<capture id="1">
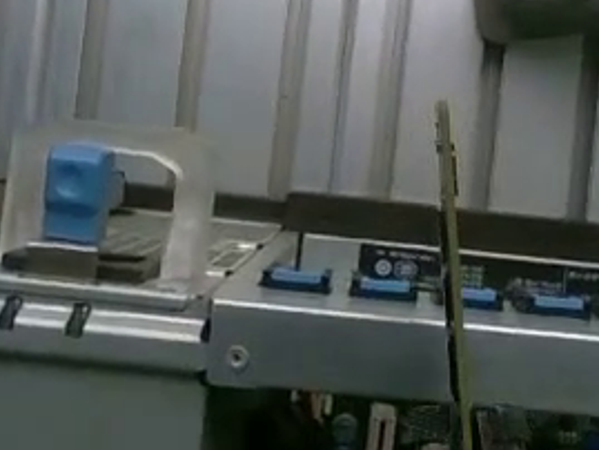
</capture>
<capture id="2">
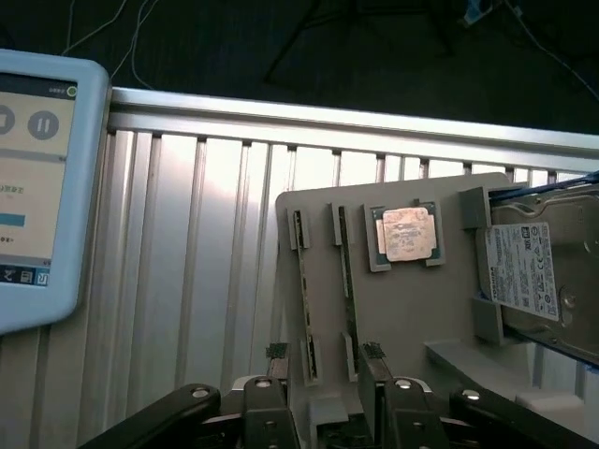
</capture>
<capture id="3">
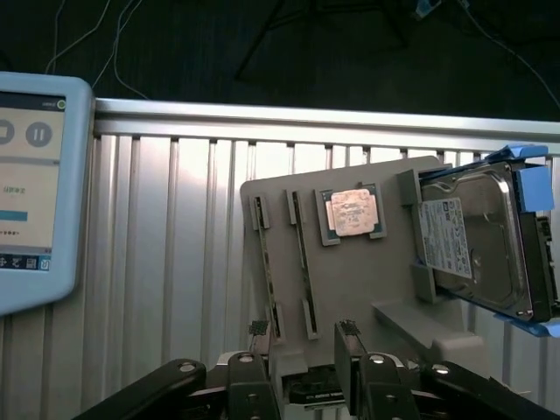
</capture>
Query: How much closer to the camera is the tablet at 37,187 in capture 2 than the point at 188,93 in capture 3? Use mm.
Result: 896 mm
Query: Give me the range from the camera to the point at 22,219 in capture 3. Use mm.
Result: 315 mm
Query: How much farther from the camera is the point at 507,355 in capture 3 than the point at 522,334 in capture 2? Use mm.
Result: 97 mm
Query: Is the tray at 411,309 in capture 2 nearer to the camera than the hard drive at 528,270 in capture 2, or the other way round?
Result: the hard drive
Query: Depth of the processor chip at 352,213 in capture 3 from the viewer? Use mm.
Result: 337 mm
